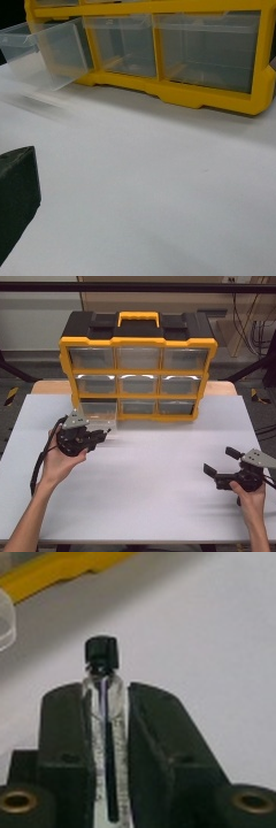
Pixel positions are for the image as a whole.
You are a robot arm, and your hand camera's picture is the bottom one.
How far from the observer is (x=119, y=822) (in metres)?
0.085

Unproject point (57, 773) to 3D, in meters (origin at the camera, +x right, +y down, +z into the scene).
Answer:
(-0.013, 0.013, 0.076)

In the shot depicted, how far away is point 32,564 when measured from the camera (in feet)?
0.961

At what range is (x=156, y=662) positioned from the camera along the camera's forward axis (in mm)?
294

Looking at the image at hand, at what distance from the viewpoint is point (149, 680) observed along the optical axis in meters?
0.285

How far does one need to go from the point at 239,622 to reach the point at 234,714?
7.5 cm

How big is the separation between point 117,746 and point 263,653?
239 mm

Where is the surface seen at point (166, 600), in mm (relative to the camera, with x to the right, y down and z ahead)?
(18, -59, 331)

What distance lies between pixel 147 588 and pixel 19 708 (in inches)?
5.10

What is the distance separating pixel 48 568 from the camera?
0.297 m

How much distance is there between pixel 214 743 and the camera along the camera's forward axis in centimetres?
26.6

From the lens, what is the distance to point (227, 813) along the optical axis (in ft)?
0.235

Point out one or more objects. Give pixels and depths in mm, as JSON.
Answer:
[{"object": "black cap", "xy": [101, 653], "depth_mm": 97}]

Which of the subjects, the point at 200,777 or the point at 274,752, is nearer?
the point at 200,777

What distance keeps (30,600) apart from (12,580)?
0.029 meters

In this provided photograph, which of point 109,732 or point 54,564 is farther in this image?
point 54,564

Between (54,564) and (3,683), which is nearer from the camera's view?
(3,683)

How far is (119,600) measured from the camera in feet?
1.061
